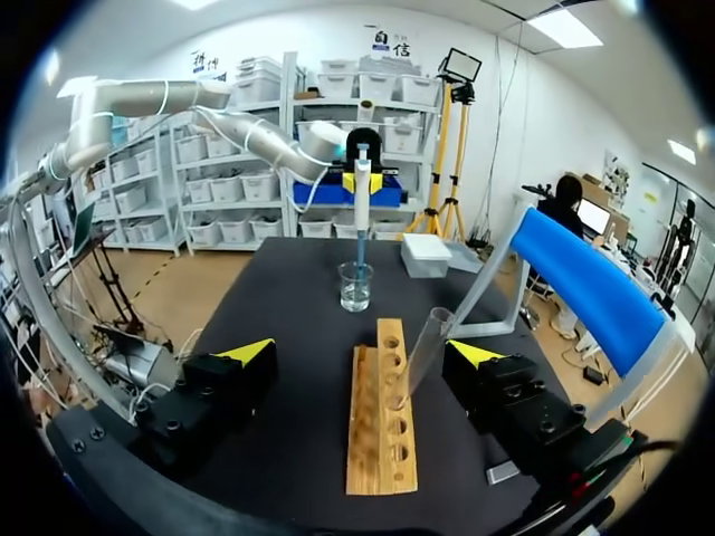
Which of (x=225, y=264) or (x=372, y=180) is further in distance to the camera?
(x=225, y=264)

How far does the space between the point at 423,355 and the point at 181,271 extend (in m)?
2.398

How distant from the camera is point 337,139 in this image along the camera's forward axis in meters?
0.536

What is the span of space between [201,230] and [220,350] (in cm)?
201.8

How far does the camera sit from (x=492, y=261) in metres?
0.335

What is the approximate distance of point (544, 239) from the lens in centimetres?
24.0

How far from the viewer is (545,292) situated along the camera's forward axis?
1224 millimetres

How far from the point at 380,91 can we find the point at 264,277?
163.0 cm

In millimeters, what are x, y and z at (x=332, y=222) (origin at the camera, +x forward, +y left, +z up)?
(2036, 258, 332)

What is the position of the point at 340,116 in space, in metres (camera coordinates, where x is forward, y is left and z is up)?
(1.850, 0.197, 1.306)

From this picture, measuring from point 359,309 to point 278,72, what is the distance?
2.091 metres

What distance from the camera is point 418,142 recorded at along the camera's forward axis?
6.627 feet

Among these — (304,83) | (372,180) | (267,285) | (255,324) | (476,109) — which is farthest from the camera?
(476,109)

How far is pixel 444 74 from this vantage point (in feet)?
3.855

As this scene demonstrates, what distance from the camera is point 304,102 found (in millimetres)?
1419

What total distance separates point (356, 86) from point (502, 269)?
222.3 centimetres

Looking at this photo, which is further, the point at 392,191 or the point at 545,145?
the point at 545,145

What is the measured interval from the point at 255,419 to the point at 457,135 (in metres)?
2.527

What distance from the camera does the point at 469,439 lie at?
0.233 meters

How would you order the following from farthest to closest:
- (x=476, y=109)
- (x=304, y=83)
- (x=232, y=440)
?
(x=476, y=109), (x=304, y=83), (x=232, y=440)

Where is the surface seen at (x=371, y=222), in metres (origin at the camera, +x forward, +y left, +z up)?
(2.112, -0.086, 0.343)

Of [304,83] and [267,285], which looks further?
[304,83]

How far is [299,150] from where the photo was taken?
21.97 inches
